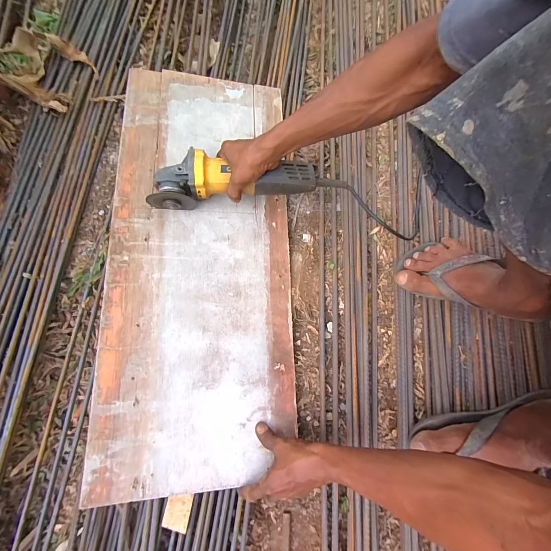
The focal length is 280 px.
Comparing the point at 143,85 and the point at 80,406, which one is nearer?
the point at 80,406

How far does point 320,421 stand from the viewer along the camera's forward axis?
474 millimetres

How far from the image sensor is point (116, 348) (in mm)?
428

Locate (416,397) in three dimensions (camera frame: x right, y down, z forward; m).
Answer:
(0.235, 0.204, 0.474)

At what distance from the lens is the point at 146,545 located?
15.86 inches

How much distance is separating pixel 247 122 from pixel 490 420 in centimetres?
65.0

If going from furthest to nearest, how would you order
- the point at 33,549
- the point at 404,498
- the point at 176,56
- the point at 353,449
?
the point at 176,56, the point at 33,549, the point at 353,449, the point at 404,498

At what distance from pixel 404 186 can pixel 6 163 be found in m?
0.730

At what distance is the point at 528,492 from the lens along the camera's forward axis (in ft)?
0.696

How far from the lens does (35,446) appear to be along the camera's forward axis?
0.467 meters

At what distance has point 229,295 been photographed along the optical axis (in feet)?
1.595

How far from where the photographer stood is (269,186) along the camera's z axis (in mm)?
480

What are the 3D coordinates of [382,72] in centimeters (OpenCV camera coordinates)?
(11.9, -22.6, 31.6)

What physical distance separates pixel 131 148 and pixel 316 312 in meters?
0.444

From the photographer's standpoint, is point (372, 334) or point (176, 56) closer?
point (372, 334)

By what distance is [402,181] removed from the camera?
56.2cm

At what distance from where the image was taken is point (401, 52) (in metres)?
0.300

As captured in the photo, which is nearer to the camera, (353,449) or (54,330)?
(353,449)

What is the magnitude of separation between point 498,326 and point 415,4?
30.89 inches

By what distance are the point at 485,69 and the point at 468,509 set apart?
0.323 meters

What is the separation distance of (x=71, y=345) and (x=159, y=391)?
0.193 m

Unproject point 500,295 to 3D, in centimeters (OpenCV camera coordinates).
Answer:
(33.1, 3.0, 41.7)

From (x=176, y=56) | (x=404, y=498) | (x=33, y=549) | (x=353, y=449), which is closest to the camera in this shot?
(x=404, y=498)
